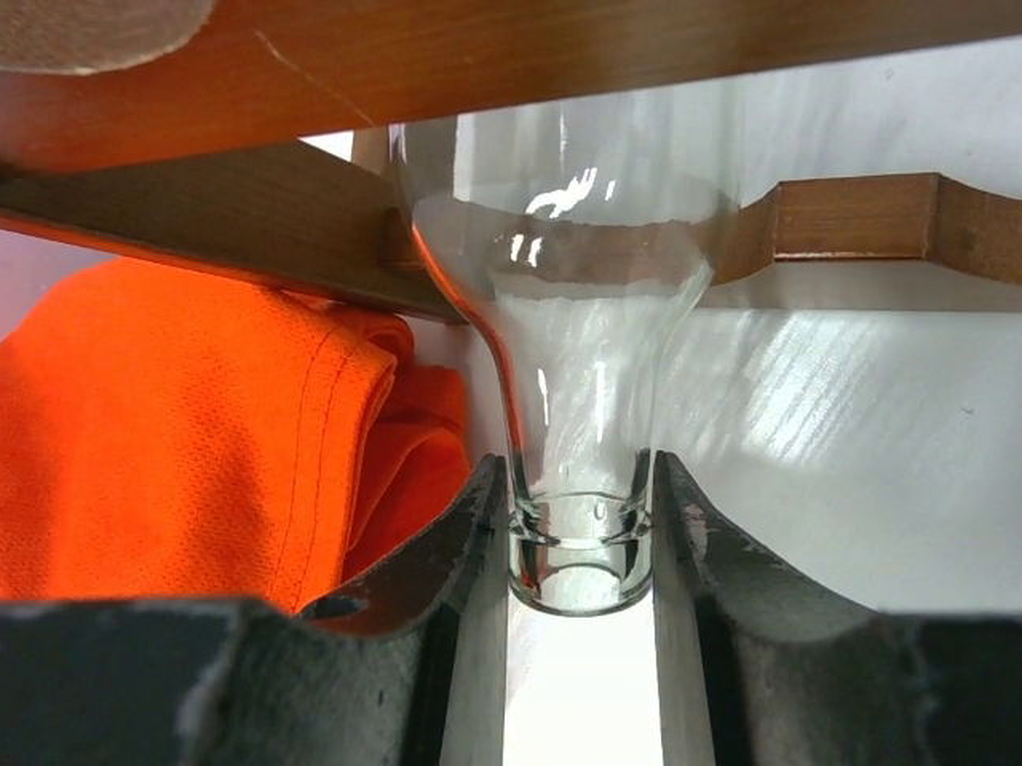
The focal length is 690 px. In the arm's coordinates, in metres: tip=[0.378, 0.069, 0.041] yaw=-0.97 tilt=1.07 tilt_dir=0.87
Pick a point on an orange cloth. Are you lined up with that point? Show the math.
Orange cloth: pixel (197, 442)
Where the gripper would land if lowered straight down: (638, 470)
Offset right in the picture ≈ -0.078 m
Offset up in the picture ≈ 0.007 m
Picture right, in the arm's axes = (cos(yaw), sin(yaw)) = (cos(-0.97), sin(-0.97)) = (0.565, -0.825)
Picture up, in the arm's axes = (-sin(yaw), cos(yaw)) = (0.825, 0.565)
Move = offset right · picture right + offset up · picture up = -0.078 · (0.565, -0.825) + 0.007 · (0.825, 0.565) = (-0.038, 0.068) m
New position = tip + move = (0.378, 0.069) + (-0.038, 0.068) = (0.340, 0.137) m
Distance to move = √((-0.038)² + 0.068²) = 0.078 m
Lined up (within 0.02 m)? 0.078 ≥ 0.02, so no
